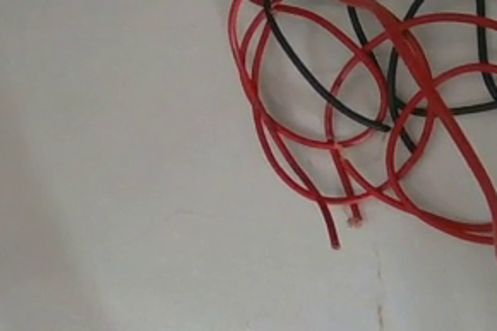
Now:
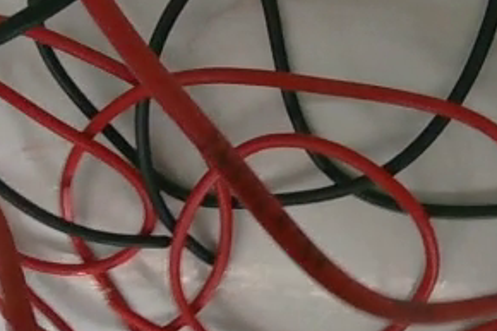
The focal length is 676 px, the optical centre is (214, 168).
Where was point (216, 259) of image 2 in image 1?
[416, 149]
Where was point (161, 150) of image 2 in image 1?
[397, 77]
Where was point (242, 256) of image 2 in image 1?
[432, 150]
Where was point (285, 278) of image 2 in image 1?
[457, 167]
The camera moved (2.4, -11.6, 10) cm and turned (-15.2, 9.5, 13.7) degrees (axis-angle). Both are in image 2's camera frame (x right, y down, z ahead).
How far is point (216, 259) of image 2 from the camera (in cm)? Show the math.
Same point in image 1: (416, 149)
Lens distortion: small
With the camera's turn undone = (416, 149) rotated by (15.2, -9.5, -13.7) degrees = (274, -67)
Shift in y = -67 - 259 = -326 px
Pixels from centre = -67 - 168 = -235 px
Depth = (focal length * move down - pixels from centre * move ahead) / shift = (676 * (-11.6) - (-235) * 10) / (-326) = (-7841.6 - (-2350)) / (-326) = -5491.6 / (-326) = 16.8 cm
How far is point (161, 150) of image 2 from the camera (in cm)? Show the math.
Same point in image 1: (397, 77)
Lens distortion: small
With the camera's turn undone = (397, 77) rotated by (15.2, -9.5, -13.7) degrees = (241, -141)
Shift in y = -141 - 150 = -291 px
Pixels from centre = -141 - 168 = -309 px
Depth = (focal length * move down - pixels from centre * move ahead) / shift = (676 * (-11.6) - (-309) * 10) / (-291) = (-7841.6 - (-3090)) / (-291) = -4751.6 / (-291) = 16.3 cm
